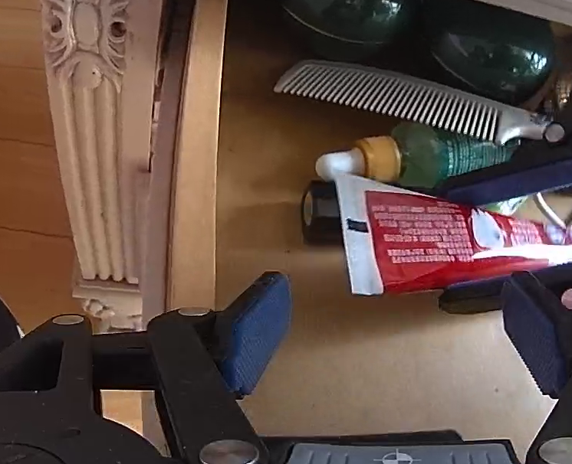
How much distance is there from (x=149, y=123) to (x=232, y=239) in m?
0.10

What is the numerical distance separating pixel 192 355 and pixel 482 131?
177 mm

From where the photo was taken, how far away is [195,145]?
17.5cm

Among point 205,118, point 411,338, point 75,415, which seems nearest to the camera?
point 75,415

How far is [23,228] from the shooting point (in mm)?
657

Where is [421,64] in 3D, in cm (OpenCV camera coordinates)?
(6.7, -8.4, 27.4)

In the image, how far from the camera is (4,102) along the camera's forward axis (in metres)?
0.73

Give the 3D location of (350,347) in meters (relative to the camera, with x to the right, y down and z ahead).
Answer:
(0.023, 0.043, 0.212)

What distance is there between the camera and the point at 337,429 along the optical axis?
19.5cm

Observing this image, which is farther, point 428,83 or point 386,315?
point 428,83

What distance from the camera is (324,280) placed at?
0.22 meters

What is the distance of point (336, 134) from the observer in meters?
0.26

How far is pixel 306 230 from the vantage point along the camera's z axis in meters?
0.23

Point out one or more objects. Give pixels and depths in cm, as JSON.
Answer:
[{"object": "open drawer", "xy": [205, 128], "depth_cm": 17.8}, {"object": "tube", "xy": [448, 241], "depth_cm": 18.9}]

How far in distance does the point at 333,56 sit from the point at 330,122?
0.04 metres

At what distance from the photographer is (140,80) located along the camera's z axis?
10.25 inches

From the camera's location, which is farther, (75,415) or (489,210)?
(489,210)

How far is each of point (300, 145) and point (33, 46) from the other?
0.70 m
